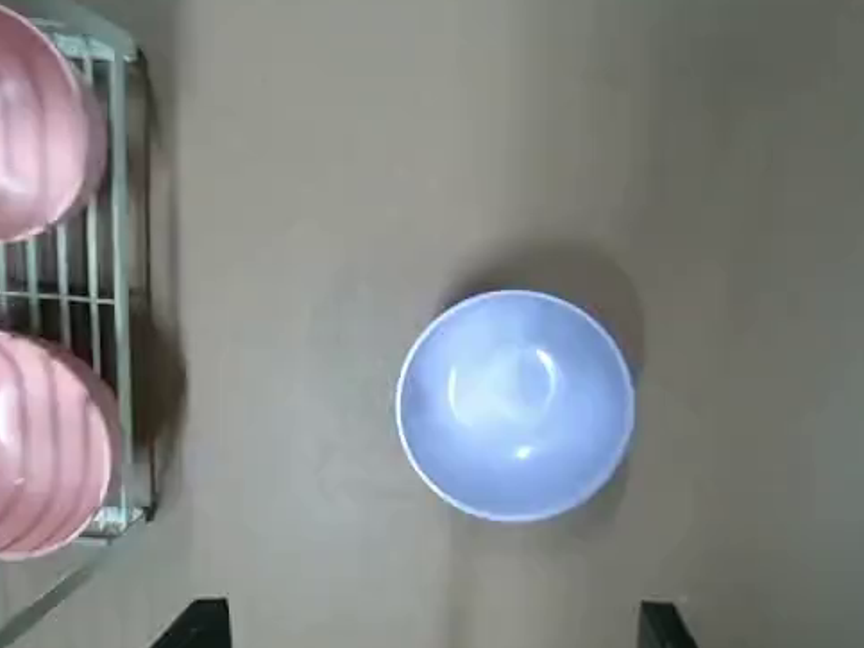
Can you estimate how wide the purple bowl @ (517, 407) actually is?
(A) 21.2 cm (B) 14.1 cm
(B)
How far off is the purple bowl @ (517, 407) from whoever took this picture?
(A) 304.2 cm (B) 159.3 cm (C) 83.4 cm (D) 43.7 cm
(D)
